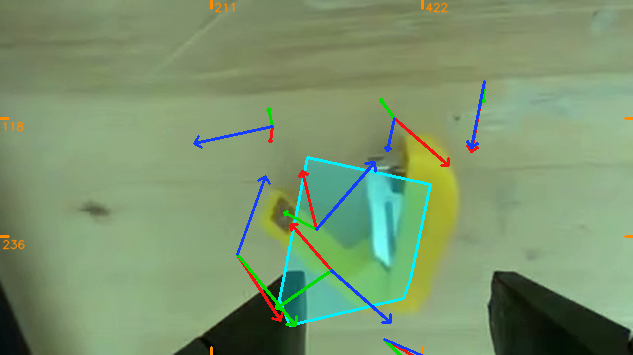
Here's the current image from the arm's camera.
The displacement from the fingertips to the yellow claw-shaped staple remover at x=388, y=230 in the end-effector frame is 0 centimeters to the left, 1 centimeter up and 1 centimeter forward.
